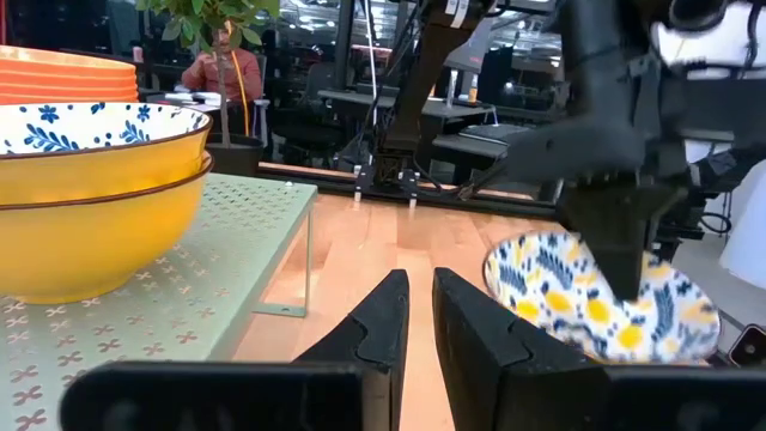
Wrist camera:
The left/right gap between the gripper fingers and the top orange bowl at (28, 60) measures 22.4 centimeters to the left.
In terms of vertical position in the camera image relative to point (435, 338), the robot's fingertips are further up.
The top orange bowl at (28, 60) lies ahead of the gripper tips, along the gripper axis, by 15.0 centimeters.
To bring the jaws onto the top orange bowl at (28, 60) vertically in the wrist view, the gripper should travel 6.6 centimeters up.
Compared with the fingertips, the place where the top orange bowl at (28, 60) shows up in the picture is higher.
